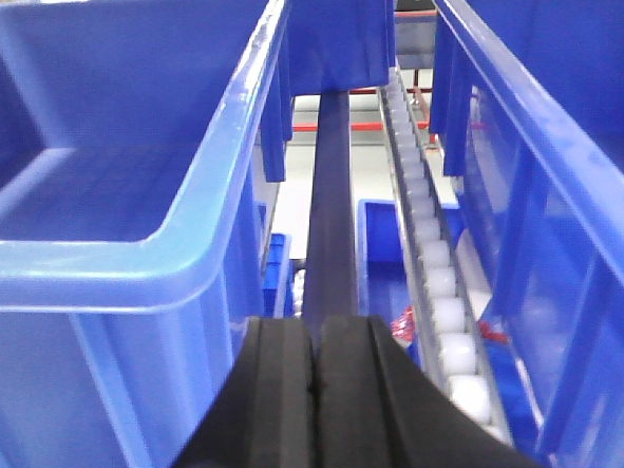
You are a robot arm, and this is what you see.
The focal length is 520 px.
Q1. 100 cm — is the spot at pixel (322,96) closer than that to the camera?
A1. yes

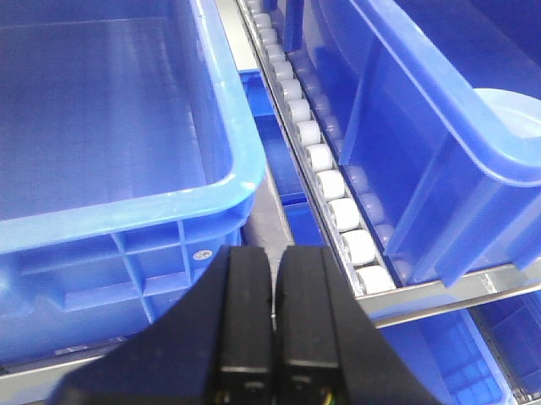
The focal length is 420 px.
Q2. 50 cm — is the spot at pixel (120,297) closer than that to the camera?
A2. yes

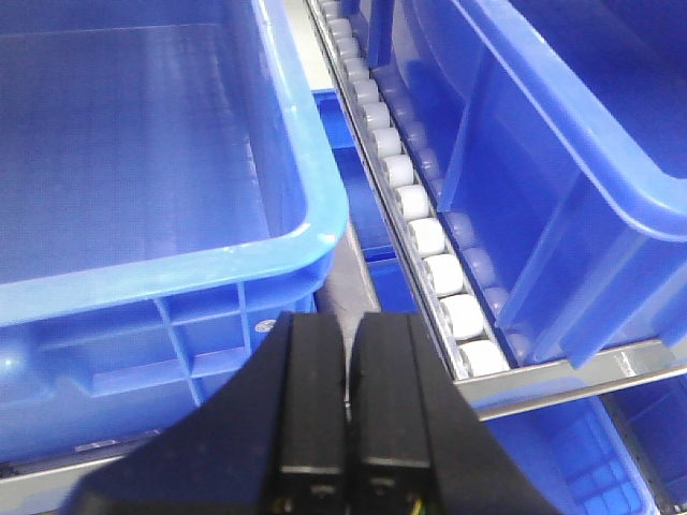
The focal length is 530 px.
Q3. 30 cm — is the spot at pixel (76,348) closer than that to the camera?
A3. yes

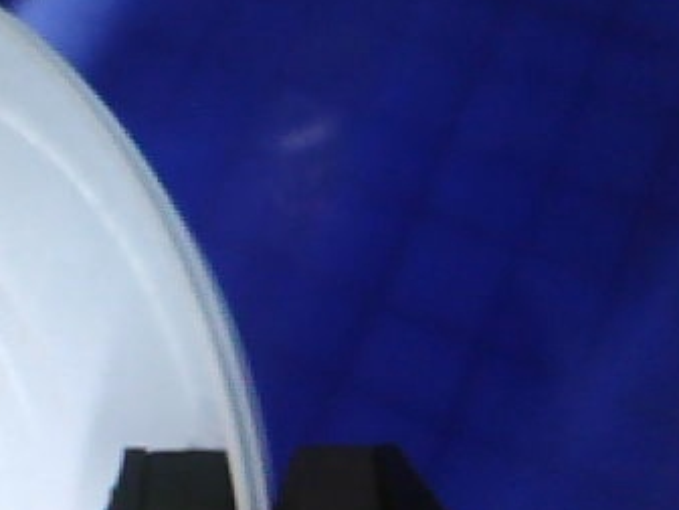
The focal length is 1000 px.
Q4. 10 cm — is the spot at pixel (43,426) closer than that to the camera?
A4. no

